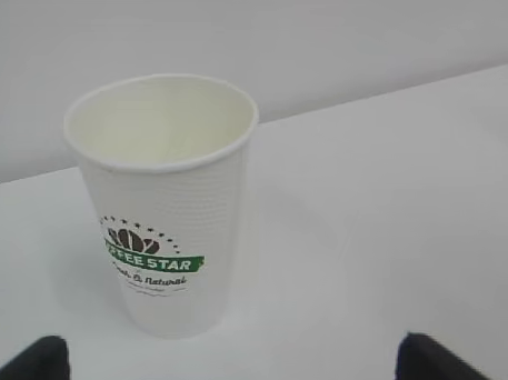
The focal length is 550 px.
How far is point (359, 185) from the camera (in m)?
0.406
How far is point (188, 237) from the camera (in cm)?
23.9
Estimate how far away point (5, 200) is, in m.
0.396
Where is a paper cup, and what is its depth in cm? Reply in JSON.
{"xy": [158, 141], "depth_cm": 29.4}
